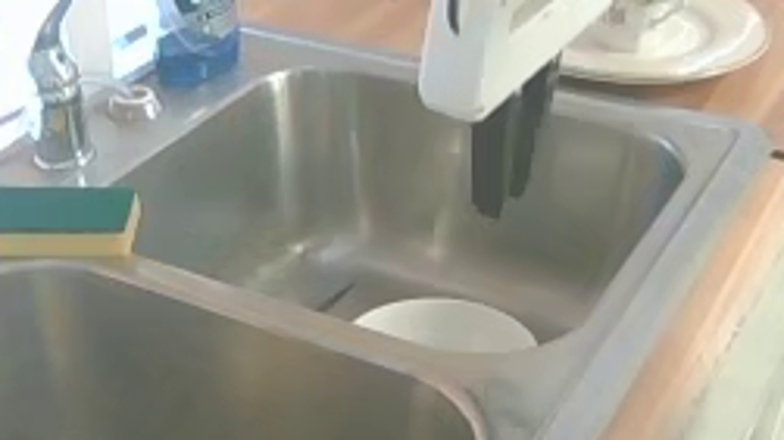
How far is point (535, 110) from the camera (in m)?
0.747
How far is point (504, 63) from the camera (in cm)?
64.1
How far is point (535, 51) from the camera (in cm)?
67.4
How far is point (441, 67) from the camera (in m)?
0.627
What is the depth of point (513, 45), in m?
0.643
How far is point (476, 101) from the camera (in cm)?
62.8
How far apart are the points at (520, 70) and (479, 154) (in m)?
0.068
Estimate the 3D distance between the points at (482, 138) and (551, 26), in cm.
7.3
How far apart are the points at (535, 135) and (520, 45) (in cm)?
11.4
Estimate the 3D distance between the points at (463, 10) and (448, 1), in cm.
1.0
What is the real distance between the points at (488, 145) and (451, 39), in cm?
10.5
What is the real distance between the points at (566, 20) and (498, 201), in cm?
11.1
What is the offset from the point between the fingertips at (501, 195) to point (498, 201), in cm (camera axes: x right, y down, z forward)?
-0.7, 0.6, -3.2
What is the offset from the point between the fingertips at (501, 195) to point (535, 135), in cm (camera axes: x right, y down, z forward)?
2.0, -3.6, -0.9
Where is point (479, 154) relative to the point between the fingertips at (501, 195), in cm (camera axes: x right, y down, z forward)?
-2.1, -2.0, -4.6
